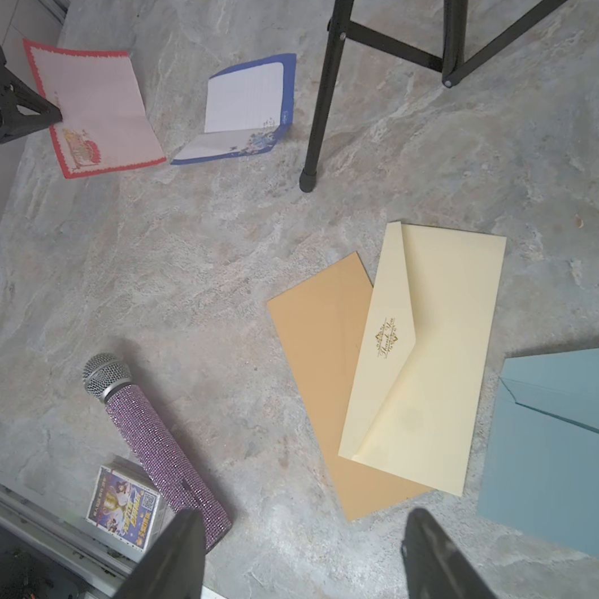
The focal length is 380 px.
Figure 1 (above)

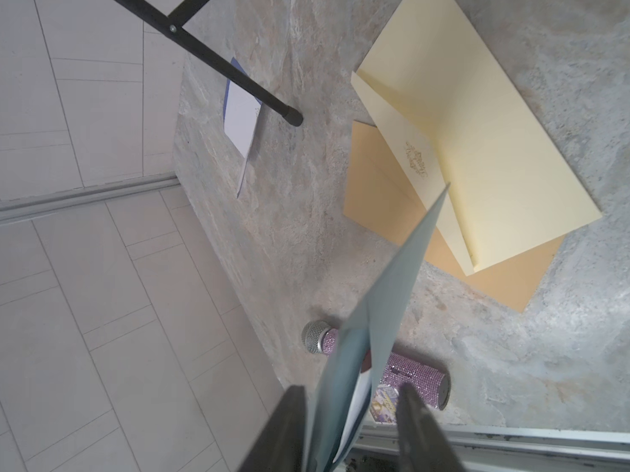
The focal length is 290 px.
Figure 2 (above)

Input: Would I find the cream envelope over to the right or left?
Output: right
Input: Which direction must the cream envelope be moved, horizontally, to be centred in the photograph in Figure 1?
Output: left
